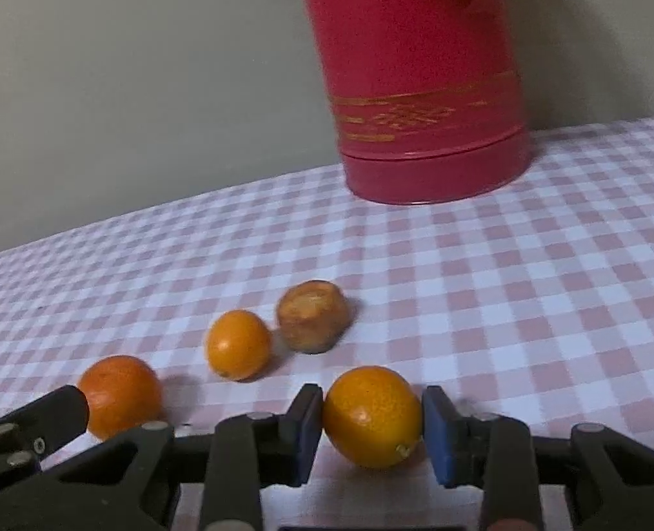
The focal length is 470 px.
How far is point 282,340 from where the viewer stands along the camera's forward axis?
0.237m

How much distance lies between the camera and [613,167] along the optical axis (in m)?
0.306

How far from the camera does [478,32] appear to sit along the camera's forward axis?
0.271 m

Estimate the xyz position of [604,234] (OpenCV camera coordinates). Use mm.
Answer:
(155, -19, 239)

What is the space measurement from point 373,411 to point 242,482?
0.063 meters

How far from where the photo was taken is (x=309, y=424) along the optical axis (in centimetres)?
11.4

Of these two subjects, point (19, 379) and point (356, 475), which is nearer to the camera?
point (356, 475)

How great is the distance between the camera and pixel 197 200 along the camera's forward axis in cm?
45.8

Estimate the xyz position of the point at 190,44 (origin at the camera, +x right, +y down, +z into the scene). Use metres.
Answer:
(-0.138, -0.217, 0.427)

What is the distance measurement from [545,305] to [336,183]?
9.03 inches

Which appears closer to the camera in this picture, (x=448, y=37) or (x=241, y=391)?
(x=241, y=391)

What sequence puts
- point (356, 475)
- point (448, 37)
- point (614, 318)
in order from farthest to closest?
point (448, 37) → point (614, 318) → point (356, 475)

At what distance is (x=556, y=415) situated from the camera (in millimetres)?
154

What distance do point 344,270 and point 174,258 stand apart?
151mm

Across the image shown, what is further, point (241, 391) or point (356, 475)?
point (241, 391)

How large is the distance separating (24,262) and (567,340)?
0.528m

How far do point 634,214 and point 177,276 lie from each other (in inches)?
11.99

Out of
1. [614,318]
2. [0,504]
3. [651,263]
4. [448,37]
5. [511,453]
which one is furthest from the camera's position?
[448,37]

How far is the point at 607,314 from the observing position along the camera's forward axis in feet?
0.616

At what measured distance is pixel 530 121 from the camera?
0.416 meters

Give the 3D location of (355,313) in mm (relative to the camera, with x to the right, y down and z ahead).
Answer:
(14, 24, 240)

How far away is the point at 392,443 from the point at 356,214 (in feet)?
0.751

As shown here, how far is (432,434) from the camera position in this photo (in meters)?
0.112
